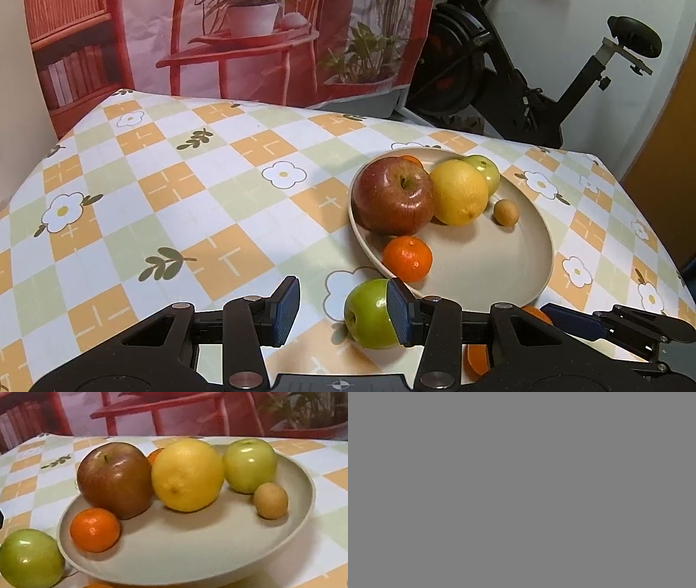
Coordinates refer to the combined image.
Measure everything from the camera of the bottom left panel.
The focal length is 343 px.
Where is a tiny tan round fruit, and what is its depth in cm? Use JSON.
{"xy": [270, 501], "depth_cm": 23.3}
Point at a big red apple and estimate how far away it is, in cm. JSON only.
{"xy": [114, 480], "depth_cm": 25.9}
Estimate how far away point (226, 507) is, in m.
0.268
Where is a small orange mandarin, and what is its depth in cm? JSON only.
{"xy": [95, 529], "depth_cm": 24.6}
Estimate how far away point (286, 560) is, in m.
0.209
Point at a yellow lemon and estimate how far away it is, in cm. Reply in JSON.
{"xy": [187, 476], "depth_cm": 24.1}
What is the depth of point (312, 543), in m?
0.216
